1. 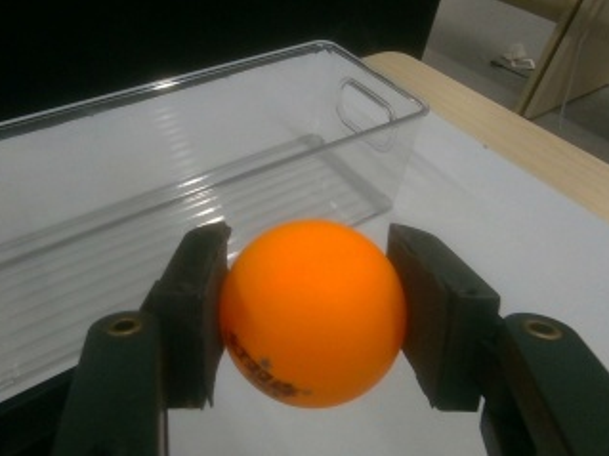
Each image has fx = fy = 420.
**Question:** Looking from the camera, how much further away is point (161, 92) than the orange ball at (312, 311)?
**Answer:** Roughly 6.2 in

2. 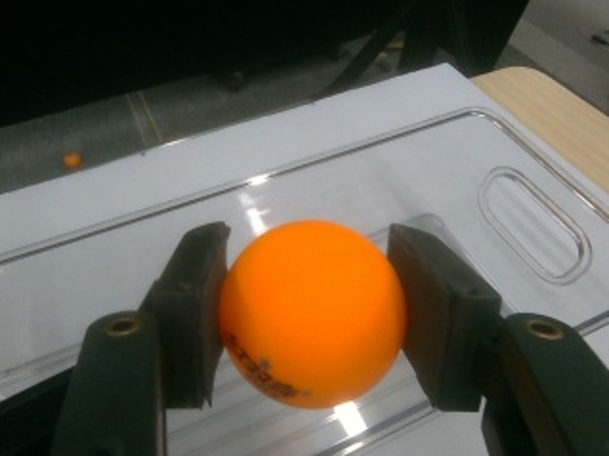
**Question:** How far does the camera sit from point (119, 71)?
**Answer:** Roughly 40.1 in

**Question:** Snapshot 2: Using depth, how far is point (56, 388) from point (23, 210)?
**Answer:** Roughly 8.7 in

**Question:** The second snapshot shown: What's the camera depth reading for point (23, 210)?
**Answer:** Roughly 9.2 in

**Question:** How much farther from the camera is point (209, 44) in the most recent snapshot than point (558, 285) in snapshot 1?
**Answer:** 33.2 in

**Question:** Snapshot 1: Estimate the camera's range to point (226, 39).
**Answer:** Roughly 42.2 in

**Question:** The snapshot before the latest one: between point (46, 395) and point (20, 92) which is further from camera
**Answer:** Point (20, 92)

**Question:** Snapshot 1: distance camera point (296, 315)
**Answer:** Roughly 3.0 in

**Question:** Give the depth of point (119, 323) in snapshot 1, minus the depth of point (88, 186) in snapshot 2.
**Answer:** -7.1 in

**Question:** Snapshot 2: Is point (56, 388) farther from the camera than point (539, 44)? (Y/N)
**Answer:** N

